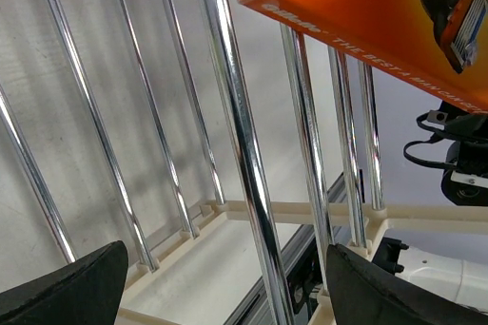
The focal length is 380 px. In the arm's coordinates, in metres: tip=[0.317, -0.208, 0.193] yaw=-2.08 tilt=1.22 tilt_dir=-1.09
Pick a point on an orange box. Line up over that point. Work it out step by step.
Orange box: at (457, 35)
Spot straight below the gripper: (228, 249)
Error right in the image ~ 0.077 m
Error up in the image ~ 0.099 m
Image right, in the arm's axes = (cos(yaw), sin(yaw)) = (cos(-2.08), sin(-2.08)) = (-0.487, -0.873)
Image up, in the arm's axes = (-sin(yaw), cos(yaw)) = (0.873, -0.487)
Move = error right * image right + error up * image up = 0.077 * (-0.487, -0.873) + 0.099 * (0.873, -0.487) = (0.049, -0.115) m
New position = tip + move = (0.317, -0.208) + (0.049, -0.115) = (0.366, -0.323) m
Distance to move = sqrt(0.049**2 + (-0.115)**2) = 0.125 m
Lined up before the move (within 0.02 m)? 0.125 >= 0.02, so no
